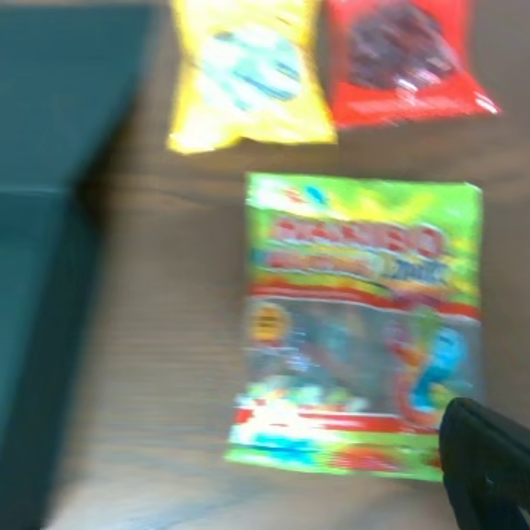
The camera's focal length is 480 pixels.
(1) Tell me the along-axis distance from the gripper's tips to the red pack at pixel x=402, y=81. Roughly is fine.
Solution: The red pack at pixel x=402, y=81: 28 centimeters.
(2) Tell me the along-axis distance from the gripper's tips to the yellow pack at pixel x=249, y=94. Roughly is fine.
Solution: The yellow pack at pixel x=249, y=94: 29 centimeters.
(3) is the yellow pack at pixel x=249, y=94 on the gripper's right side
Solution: yes
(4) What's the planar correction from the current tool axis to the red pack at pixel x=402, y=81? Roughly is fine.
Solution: Move 14 centimeters right and 5 centimeters up.
